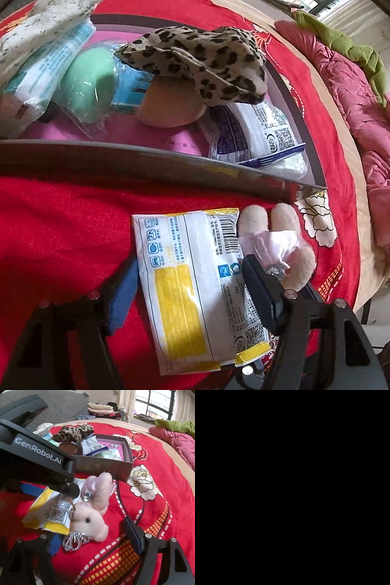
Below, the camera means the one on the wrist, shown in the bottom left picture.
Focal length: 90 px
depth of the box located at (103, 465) 155 mm.
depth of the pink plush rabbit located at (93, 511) 97 mm.
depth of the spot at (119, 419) 1766 mm.
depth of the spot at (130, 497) 138 mm.
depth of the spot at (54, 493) 126 mm.
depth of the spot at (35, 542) 58 mm.
